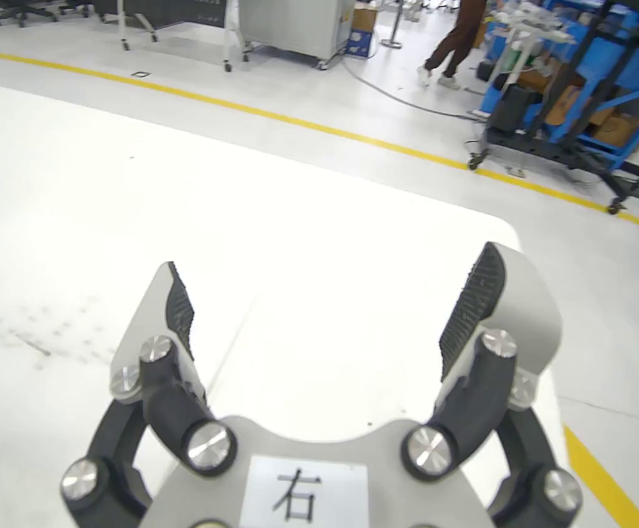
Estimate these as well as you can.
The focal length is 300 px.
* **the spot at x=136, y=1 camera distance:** 2308 millimetres.
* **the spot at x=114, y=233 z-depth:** 329 millimetres.
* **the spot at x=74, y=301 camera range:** 272 millimetres.
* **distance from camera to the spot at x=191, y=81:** 2202 millimetres.
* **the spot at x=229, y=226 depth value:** 361 millimetres.
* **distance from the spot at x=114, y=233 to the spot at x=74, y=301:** 92 millimetres.
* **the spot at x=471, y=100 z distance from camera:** 2764 millimetres.
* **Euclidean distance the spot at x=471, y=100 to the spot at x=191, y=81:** 2540 millimetres.
